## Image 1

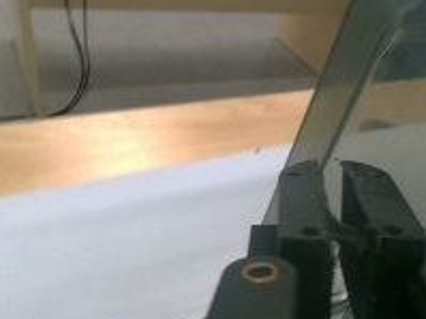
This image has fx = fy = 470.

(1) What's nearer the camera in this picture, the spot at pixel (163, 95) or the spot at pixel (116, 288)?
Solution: the spot at pixel (116, 288)
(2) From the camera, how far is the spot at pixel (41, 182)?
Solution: 0.316 m
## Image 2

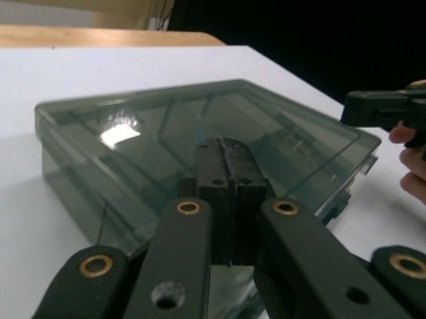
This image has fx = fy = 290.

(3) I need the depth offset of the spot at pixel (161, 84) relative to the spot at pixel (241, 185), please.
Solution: 0.241 m
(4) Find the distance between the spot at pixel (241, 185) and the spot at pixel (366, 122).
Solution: 0.181 m
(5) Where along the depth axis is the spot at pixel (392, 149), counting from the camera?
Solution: 0.435 m
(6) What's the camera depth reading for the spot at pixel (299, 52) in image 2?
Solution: 1.034 m
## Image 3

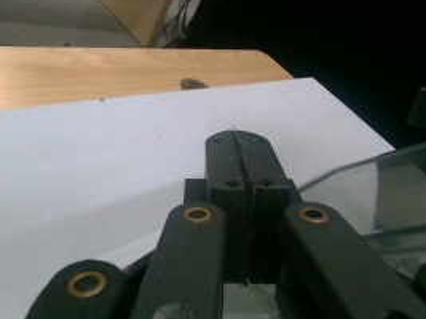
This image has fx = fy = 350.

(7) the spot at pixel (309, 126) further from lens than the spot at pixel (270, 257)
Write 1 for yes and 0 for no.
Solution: 1
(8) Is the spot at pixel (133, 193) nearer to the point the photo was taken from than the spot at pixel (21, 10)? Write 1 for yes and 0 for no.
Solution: 1
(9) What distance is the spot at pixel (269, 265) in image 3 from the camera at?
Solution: 0.085 m
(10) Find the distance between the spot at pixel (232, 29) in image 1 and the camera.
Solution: 2.318 m
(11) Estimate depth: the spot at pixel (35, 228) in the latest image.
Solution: 0.177 m
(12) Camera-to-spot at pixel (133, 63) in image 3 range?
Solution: 0.381 m
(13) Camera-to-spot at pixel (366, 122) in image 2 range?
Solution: 0.223 m
